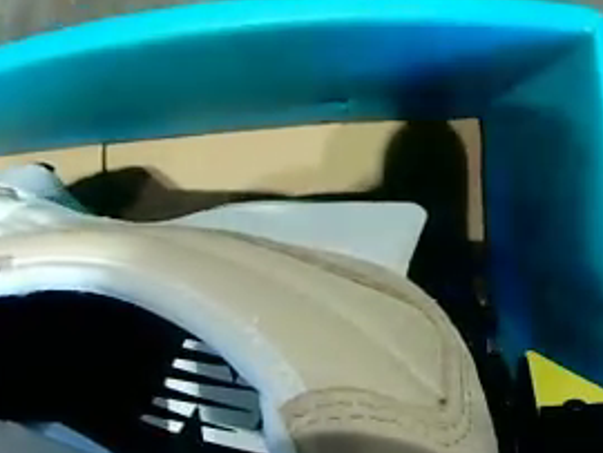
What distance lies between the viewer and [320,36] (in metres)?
0.109

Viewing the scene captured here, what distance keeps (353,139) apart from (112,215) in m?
0.146

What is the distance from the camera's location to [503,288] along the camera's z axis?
202 mm

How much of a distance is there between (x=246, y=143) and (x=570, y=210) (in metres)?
0.168

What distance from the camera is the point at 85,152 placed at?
259 mm

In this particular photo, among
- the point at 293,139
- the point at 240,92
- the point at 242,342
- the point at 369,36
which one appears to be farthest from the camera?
the point at 293,139

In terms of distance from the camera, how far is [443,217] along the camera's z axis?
22.9cm

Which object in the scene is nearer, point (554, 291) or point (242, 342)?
point (242, 342)

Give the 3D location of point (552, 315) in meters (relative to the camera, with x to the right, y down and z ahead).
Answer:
(0.081, 0.032, 0.138)

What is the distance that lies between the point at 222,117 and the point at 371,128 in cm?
7.6

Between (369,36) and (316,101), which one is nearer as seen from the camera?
(369,36)

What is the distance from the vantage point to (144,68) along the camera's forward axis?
0.129m

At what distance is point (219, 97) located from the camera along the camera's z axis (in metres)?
0.169

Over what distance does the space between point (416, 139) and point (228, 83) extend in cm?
11.3

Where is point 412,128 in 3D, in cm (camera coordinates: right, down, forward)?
(5.5, -5.0, 22.9)

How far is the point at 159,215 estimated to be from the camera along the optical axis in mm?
254

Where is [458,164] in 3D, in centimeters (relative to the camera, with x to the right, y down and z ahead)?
(7.9, -3.2, 22.6)

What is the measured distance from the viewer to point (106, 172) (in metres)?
0.258

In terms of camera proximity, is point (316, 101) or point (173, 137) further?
point (173, 137)

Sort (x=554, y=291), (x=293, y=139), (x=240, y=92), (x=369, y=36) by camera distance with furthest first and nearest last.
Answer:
(x=293, y=139)
(x=240, y=92)
(x=554, y=291)
(x=369, y=36)

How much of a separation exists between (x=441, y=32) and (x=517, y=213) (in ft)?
0.313

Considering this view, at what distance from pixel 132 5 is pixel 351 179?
44.63 inches

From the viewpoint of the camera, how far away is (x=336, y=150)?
0.235 meters
